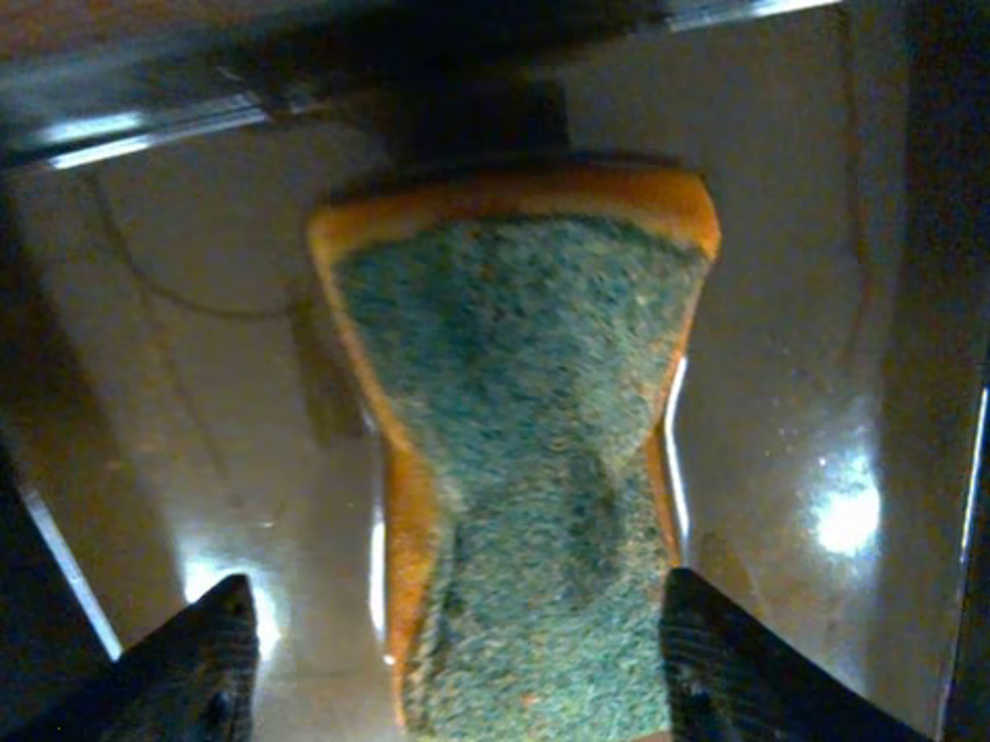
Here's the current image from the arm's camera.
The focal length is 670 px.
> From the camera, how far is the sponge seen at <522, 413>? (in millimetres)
Roughly 105 mm.
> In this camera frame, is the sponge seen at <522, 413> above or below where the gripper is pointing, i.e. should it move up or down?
Up.
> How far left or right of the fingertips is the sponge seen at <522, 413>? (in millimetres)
Right: 10 mm.
